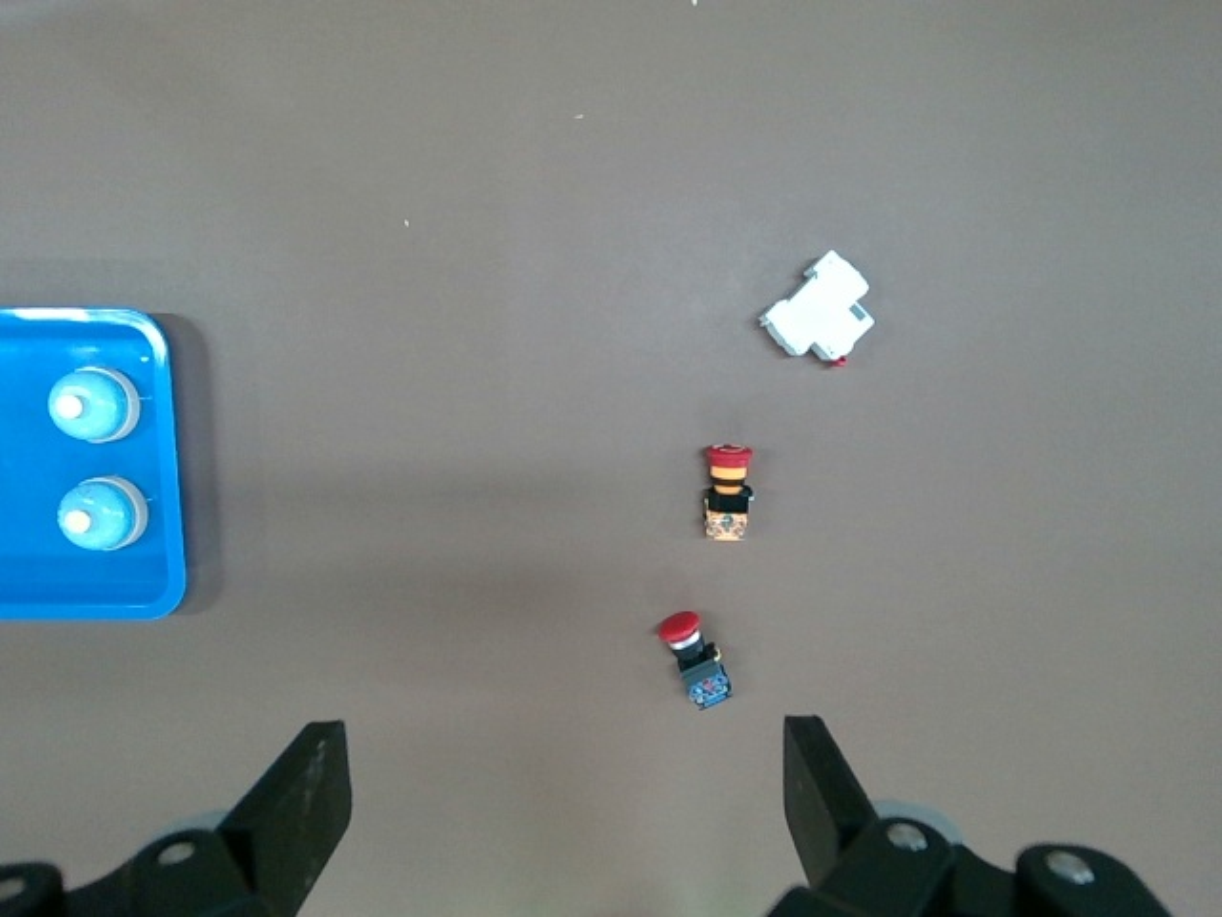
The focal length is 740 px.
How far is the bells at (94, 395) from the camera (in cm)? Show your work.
Real size ~ 6.1 cm
Edges: (94, 367), (94, 442)
Size in pixels = 442 - 367 = 75 px
Depth = focal length * real size / size in pixels = 740 * 6.1 / 75 = 60.2 cm
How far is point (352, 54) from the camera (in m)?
0.60
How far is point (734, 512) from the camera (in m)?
0.61
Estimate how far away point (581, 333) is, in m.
0.62
